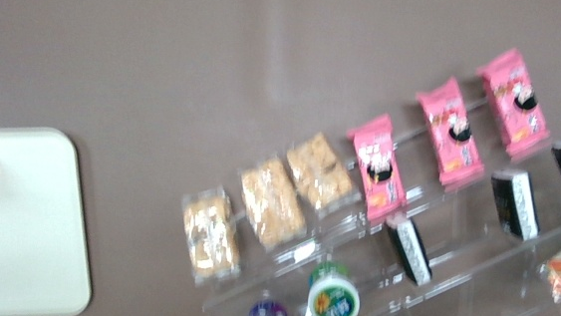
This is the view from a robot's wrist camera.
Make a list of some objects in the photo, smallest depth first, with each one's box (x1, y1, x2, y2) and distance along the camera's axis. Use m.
- pink snack packet: [477, 49, 549, 157], 0.485 m
- pink snack packet: [417, 77, 484, 185], 0.485 m
- pink snack packet: [348, 115, 407, 221], 0.497 m
- white yellow package: [182, 188, 240, 284], 0.512 m
- white yellow package: [287, 133, 358, 215], 0.513 m
- white yellow package: [241, 158, 306, 249], 0.514 m

